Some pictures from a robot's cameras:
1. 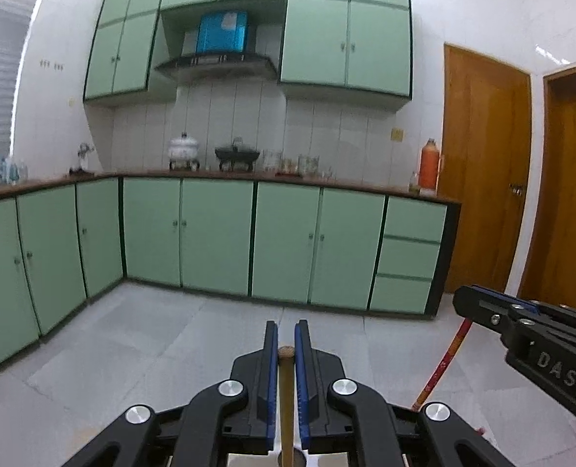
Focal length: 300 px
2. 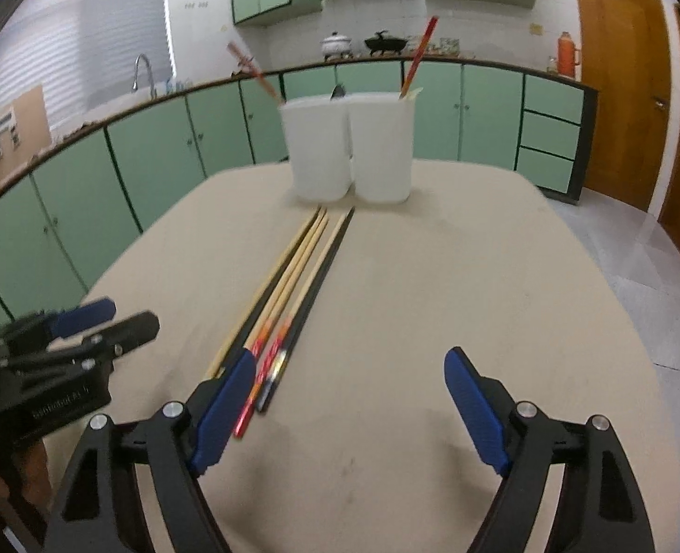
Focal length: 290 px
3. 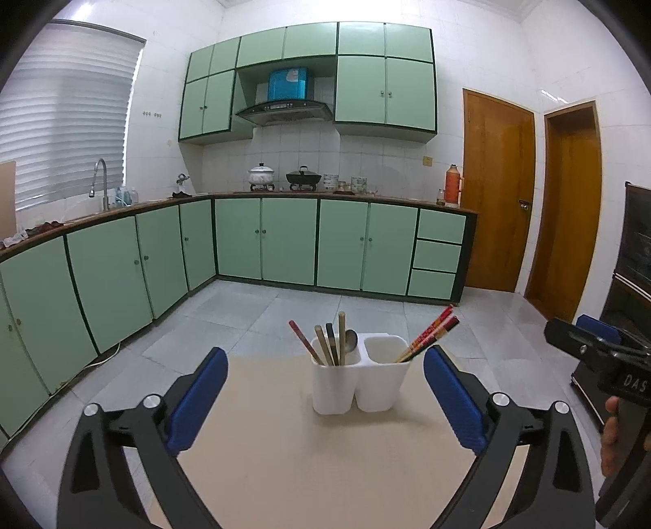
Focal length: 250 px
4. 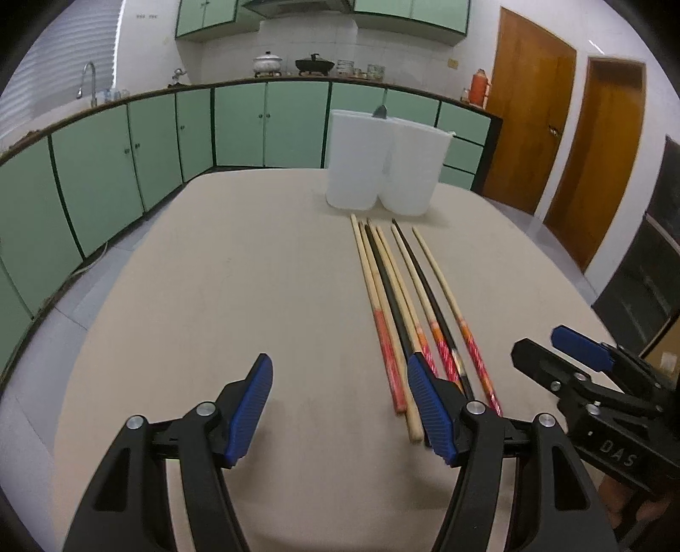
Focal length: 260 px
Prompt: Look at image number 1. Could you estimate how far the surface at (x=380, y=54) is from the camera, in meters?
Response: ~1.50 m

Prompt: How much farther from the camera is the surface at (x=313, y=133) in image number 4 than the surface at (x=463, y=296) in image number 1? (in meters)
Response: 1.45 m

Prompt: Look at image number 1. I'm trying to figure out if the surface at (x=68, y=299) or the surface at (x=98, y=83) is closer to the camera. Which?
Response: the surface at (x=68, y=299)

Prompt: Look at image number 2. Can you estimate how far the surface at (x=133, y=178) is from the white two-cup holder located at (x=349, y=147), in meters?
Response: ~1.38 m

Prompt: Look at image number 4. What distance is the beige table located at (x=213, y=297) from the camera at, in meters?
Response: ~0.19 m

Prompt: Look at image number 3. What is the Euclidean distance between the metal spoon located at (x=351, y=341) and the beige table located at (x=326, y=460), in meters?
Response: ~0.19 m

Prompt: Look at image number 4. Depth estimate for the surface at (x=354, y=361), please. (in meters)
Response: ~0.16 m

